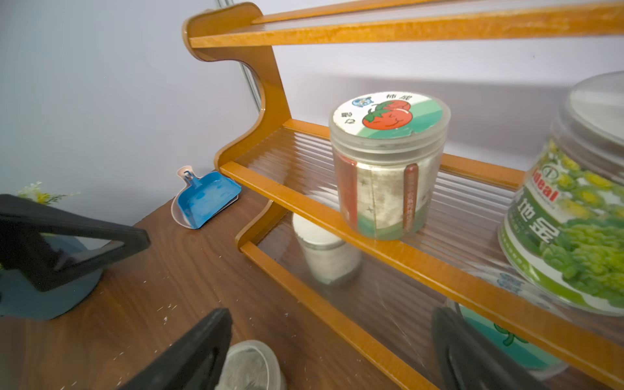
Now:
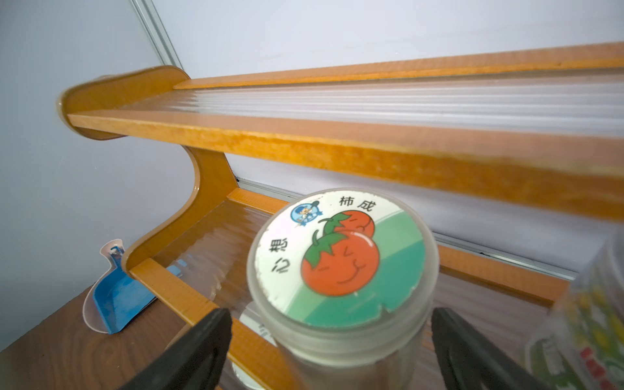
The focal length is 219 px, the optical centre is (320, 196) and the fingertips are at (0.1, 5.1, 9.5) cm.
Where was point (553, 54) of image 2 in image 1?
out of view
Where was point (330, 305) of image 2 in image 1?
[381, 132]
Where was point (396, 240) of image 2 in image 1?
[424, 110]
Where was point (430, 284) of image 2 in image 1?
[443, 124]
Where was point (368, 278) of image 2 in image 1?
[404, 124]
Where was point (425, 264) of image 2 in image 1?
[442, 118]
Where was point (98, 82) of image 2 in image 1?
[208, 14]
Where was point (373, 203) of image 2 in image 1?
[410, 96]
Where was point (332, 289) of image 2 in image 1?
[382, 127]
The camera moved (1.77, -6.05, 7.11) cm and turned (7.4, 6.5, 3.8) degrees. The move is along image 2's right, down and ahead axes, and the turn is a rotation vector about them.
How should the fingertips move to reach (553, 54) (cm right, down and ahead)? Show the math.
Same point in image 1: out of view, so can't triangulate
Depth ≈ 10.1 cm
Right of the camera ≈ 10.8 cm
Down from the camera ≈ -6.2 cm
Offset = (right, down, depth) - fingertips = (10.8, -6.2, 10.1) - (0.1, 5.1, 9.5) = (10.7, -11.3, 0.6) cm
Between the fingers? no
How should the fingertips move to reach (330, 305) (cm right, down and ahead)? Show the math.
Same point in image 1: (381, 132)
Lens distortion: small, but non-square pixels can throw off triangulation
Depth ≈ 8.3 cm
Right of the camera ≈ 0.3 cm
Down from the camera ≈ 3.9 cm
Offset = (right, down, depth) - fingertips = (0.3, 3.9, 8.3) - (0.1, 5.1, 9.5) = (0.2, -1.2, -1.2) cm
Between the fingers? maybe
